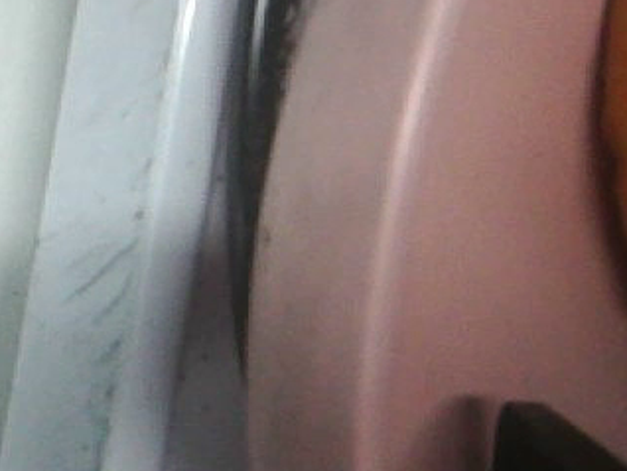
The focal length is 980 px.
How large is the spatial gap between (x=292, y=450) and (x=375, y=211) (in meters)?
0.03

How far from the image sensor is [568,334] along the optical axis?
14.8cm

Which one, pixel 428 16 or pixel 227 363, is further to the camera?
pixel 227 363

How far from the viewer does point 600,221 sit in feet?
0.49

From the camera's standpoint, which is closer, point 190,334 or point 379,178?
point 379,178

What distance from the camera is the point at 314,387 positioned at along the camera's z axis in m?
0.09

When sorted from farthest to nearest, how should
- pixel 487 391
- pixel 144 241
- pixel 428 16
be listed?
pixel 487 391
pixel 144 241
pixel 428 16

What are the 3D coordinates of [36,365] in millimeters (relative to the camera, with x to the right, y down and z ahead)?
(-36, 17, 127)

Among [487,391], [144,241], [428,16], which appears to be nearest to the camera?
[428,16]

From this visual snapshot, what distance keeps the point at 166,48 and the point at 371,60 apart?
3.8 centimetres

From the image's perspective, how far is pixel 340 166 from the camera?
0.272ft

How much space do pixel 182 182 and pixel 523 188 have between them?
0.164 ft

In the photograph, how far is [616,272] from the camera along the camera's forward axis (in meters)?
0.15

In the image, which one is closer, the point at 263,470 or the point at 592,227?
the point at 263,470

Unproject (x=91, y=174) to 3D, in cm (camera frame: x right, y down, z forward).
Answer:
(-2.8, -0.8, 12.2)

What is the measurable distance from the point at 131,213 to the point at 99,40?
2.6 cm

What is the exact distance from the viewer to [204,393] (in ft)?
0.40

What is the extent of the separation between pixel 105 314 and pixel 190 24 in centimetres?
3.6

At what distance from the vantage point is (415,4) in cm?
7.9

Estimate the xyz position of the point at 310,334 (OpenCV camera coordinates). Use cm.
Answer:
(0.0, 0.9, 8.6)

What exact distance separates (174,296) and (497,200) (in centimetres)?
4.7

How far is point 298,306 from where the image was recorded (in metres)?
0.09

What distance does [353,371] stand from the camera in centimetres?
7.9
